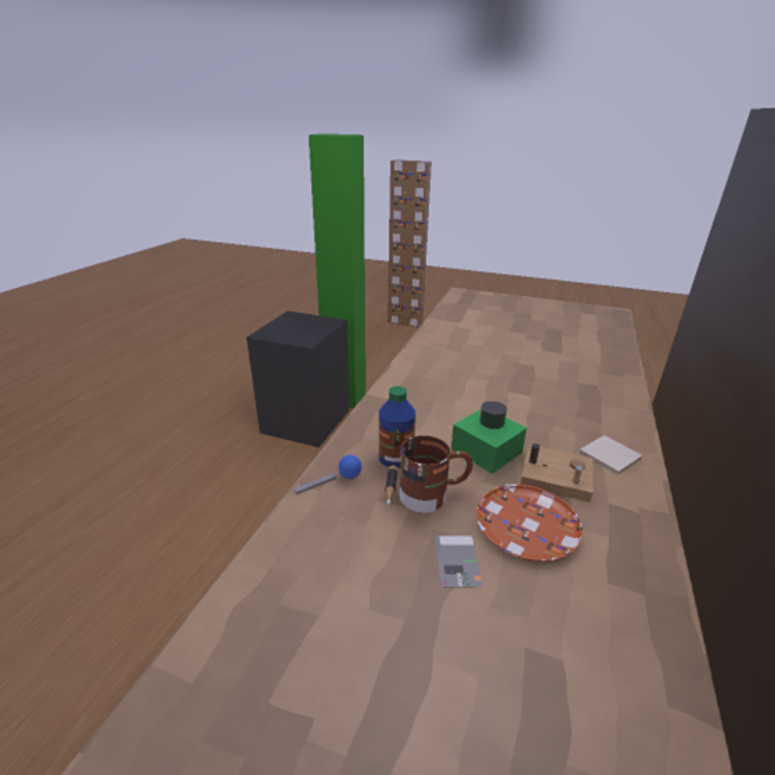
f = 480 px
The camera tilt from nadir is 60°.
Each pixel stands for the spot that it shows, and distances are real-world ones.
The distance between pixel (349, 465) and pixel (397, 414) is 11.5 cm.
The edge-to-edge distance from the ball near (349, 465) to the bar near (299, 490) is 0.7 cm.
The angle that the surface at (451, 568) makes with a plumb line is 90°.
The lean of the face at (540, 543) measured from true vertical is 90°.
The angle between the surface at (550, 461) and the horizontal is 1°.
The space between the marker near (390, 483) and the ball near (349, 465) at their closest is 4.4 cm.
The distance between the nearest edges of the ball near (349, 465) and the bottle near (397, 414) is 4.3 cm.
